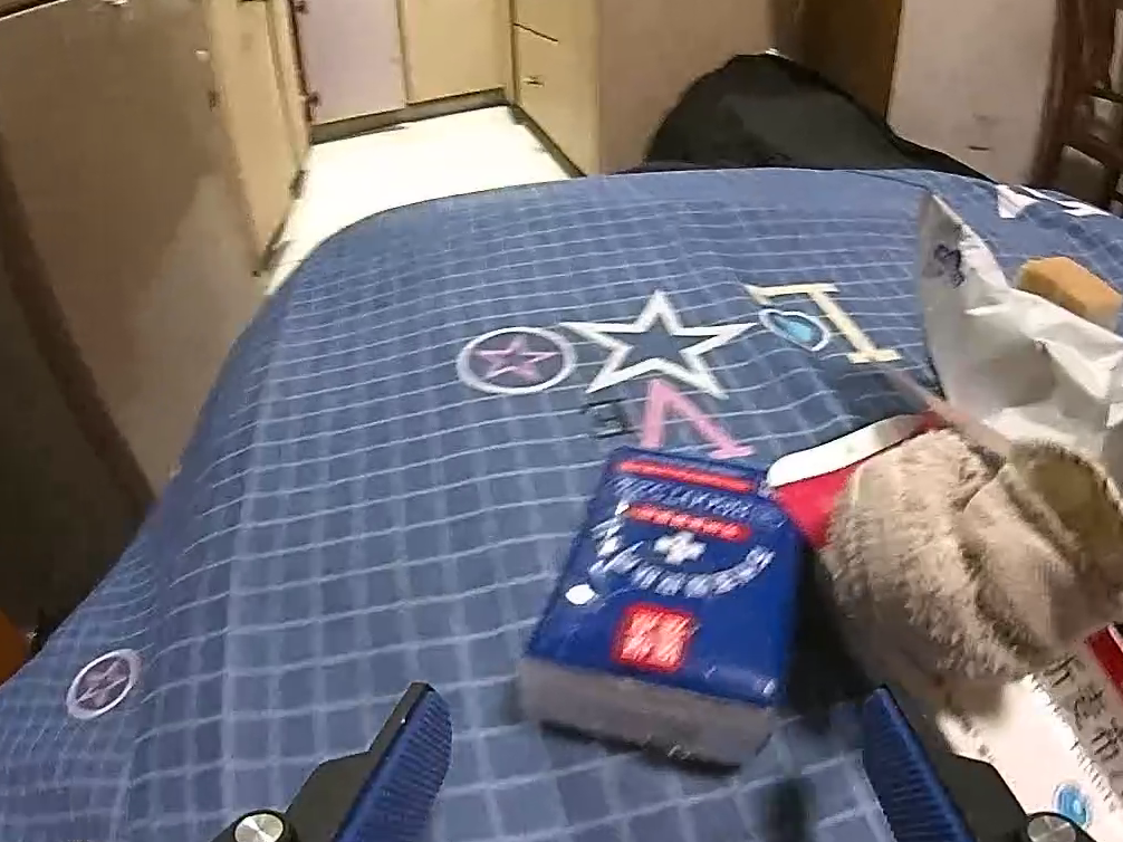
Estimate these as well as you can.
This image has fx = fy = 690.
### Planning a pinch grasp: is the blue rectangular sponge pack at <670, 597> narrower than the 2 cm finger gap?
No

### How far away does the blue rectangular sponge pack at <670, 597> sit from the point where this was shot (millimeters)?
151 mm

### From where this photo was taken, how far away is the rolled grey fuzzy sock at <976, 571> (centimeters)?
13.8 cm

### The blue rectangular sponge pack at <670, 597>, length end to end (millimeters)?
79 mm

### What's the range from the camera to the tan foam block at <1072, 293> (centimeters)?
27.0 cm

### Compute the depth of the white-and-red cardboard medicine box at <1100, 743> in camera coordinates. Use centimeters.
14.6 cm

